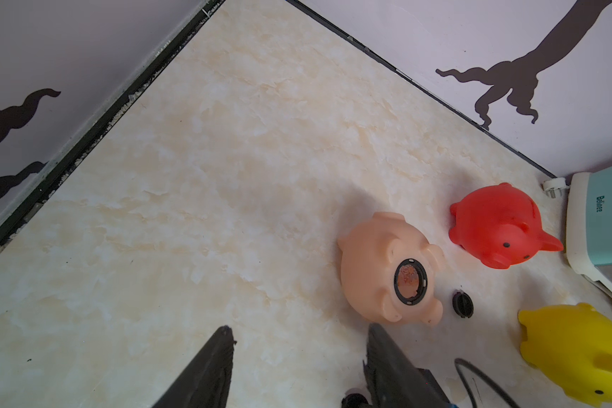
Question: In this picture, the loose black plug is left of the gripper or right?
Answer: Right.

